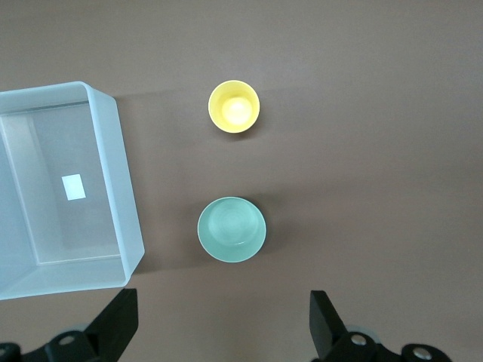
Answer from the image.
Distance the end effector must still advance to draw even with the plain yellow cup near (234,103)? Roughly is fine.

Roughly 14 inches

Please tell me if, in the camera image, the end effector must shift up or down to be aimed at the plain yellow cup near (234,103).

Up

